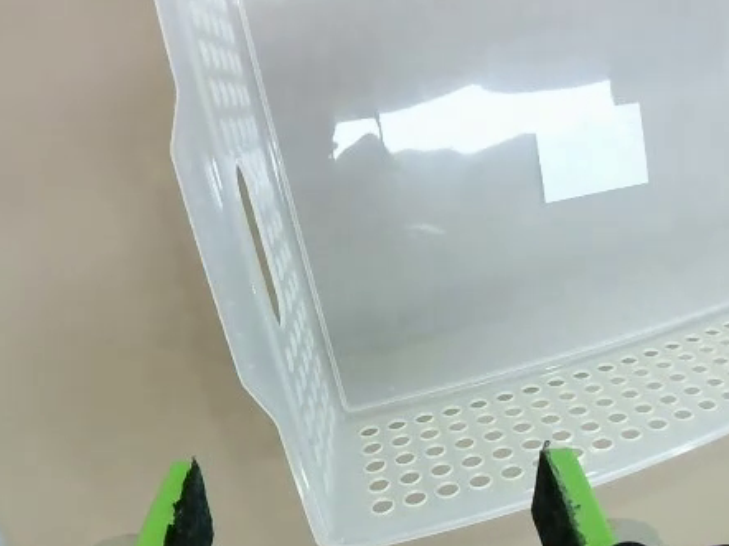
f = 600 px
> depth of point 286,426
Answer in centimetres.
Its depth is about 17.7 centimetres.
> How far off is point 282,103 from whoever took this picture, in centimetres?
That's 22.0 centimetres.
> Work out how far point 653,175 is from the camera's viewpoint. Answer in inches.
Its depth is about 9.4 inches.
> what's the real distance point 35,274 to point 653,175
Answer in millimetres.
270 millimetres or so.
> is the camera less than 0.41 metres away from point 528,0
yes
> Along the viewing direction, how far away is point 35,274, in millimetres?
Somewhere near 230 millimetres.
